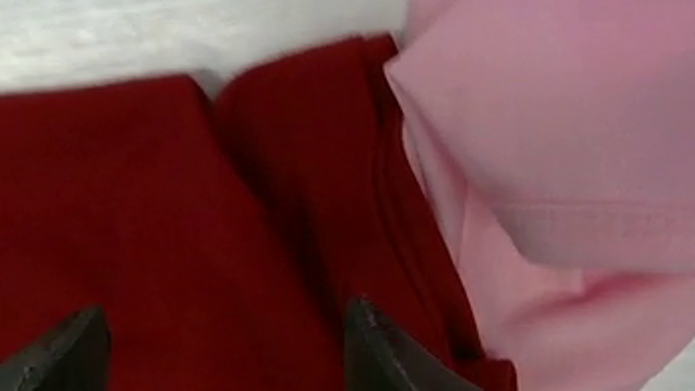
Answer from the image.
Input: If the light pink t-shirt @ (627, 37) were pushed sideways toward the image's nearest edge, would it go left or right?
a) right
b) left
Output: a
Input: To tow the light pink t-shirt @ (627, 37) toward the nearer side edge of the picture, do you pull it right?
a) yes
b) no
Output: a
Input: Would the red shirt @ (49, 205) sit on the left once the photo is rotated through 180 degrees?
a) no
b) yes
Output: a
